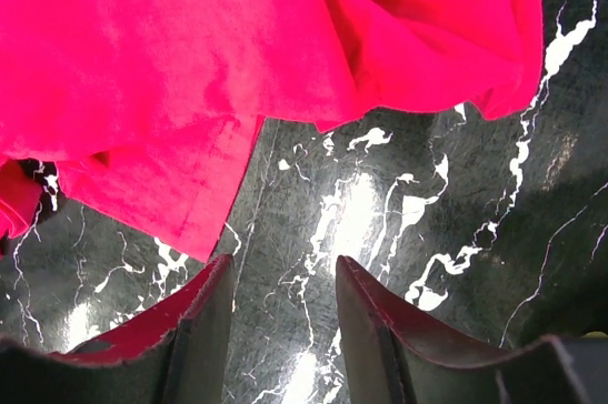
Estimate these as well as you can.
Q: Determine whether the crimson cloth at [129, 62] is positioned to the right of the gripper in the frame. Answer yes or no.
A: no
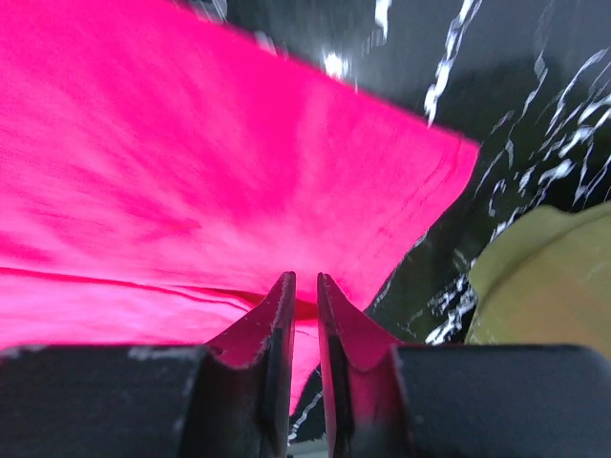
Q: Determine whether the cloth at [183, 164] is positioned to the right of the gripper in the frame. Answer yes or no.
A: no
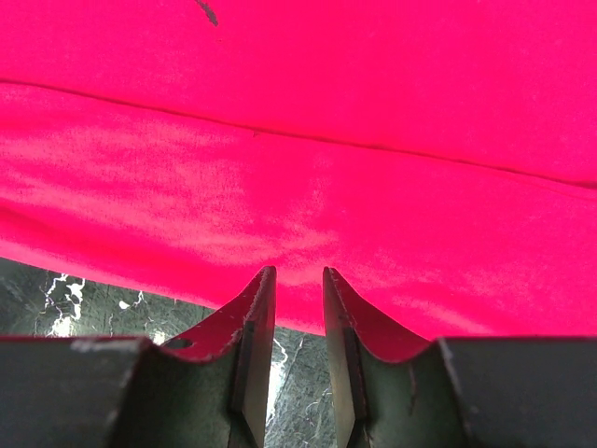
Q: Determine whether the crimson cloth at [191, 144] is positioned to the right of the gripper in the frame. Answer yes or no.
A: no
